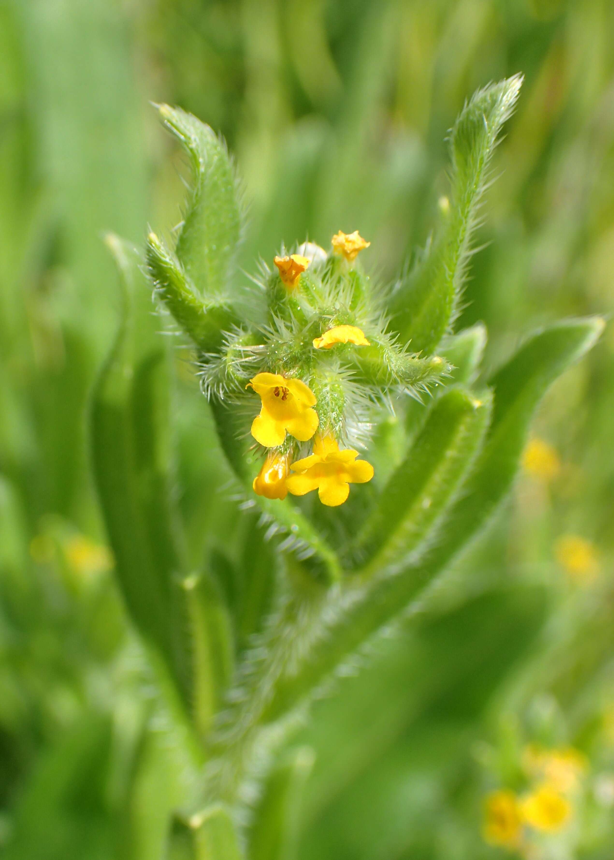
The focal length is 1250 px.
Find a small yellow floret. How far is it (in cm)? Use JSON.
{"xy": [328, 472], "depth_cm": 7.4}
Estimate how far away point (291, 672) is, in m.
0.094
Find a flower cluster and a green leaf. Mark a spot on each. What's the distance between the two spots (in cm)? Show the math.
Flower cluster: pixel (315, 370), depth ~ 7.5 cm
Green leaf: pixel (139, 473), depth ~ 9.6 cm
Offset in the image plane ~ 1.5 cm
Depth offset = 9.6 - 7.5 = 2.1 cm
Straight-line distance = sqrt(offset in the image plane**2 + depth offset**2) = sqrt(1.5**2 + 2.1**2) = 2.6 cm
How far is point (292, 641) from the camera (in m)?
0.091
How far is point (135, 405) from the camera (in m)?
0.094
